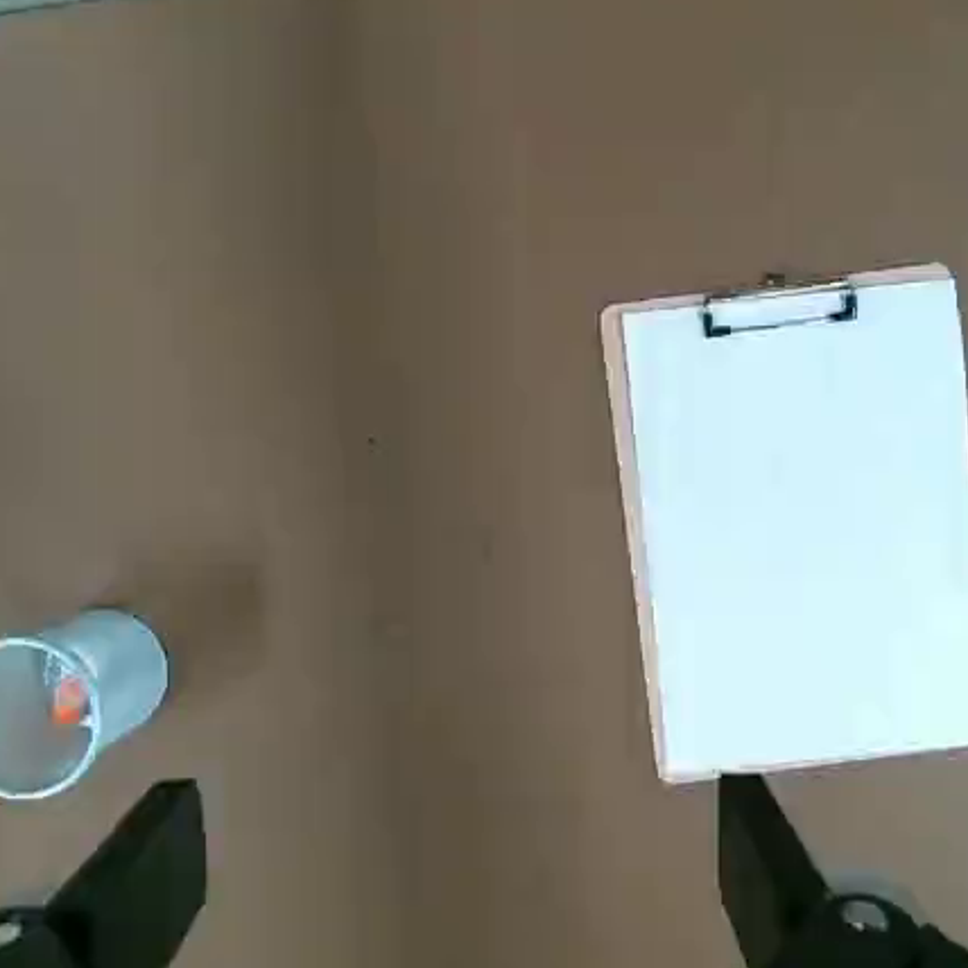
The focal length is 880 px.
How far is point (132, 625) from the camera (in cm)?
55.6
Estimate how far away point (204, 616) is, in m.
0.569
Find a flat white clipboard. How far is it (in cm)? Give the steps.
Position in the image: (808, 521)
Edge pixels: (776, 288), (834, 763)
Size in the image = √((834 - 776)² + (763 - 288)²) = 479 px
True size ≈ 31.0 cm
Depth = focal length × true size / size in the image = 880 × 31.0 / 479 = 57.0 cm
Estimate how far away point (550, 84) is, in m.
0.555
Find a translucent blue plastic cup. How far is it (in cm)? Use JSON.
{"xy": [46, 706], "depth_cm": 53.8}
